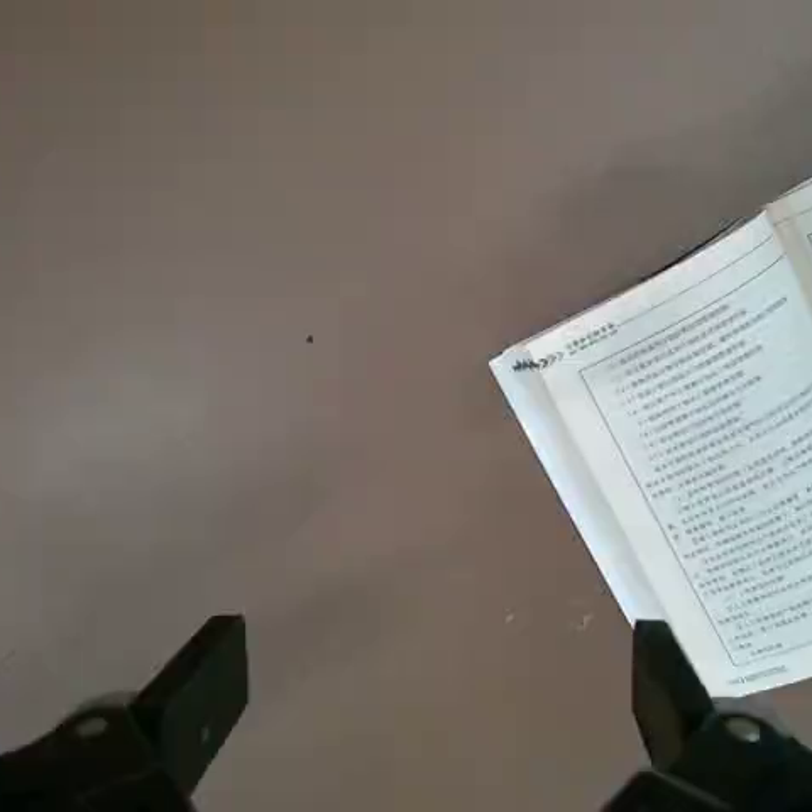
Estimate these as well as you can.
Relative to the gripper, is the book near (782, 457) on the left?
no
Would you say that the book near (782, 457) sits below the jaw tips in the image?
No.
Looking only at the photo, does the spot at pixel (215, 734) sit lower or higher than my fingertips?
In the photo, the spot at pixel (215, 734) appears lower than the fingertips.
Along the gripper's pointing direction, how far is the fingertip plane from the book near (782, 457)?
Looks like 17.9cm.
